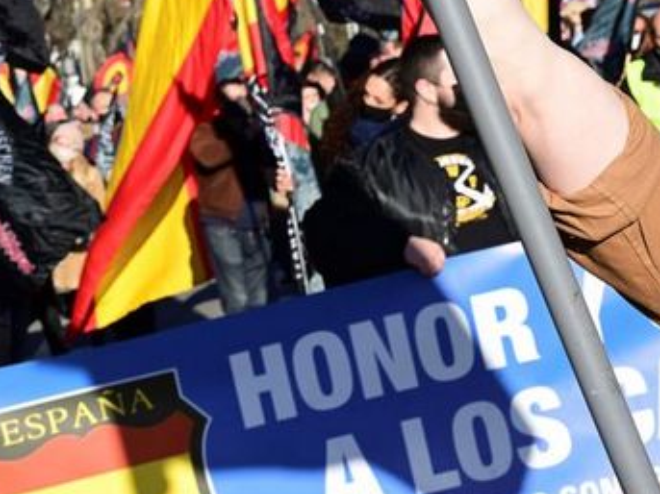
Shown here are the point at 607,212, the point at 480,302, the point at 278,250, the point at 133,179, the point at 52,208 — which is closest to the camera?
the point at 607,212

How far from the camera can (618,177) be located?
223 cm

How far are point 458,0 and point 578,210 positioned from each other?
0.43 metres

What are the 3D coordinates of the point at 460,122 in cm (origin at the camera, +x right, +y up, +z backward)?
(43, 42, -582)

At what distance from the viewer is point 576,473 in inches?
221

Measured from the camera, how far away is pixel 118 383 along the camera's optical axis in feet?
18.4

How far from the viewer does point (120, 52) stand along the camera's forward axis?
22896 millimetres

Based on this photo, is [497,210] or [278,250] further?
[278,250]

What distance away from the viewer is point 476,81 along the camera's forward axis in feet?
6.33

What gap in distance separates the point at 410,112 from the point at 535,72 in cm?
379

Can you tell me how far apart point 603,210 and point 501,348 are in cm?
337

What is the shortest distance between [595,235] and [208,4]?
18.0 ft

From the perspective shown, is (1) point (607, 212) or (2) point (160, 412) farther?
(2) point (160, 412)

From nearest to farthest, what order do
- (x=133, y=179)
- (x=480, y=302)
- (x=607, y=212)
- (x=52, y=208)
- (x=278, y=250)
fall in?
(x=607, y=212) → (x=480, y=302) → (x=133, y=179) → (x=52, y=208) → (x=278, y=250)

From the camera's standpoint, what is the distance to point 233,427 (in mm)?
5625

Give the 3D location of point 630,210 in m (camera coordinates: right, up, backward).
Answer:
(0.39, 0.05, -2.24)

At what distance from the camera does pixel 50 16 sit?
50.1 metres

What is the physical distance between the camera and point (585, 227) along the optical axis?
2.26 metres

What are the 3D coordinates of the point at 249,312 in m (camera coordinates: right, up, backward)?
(-0.26, -0.21, -5.70)

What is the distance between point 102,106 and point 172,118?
494 inches

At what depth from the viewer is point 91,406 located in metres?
5.63

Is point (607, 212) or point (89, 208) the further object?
point (89, 208)

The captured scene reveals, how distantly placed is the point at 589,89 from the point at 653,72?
7561 millimetres
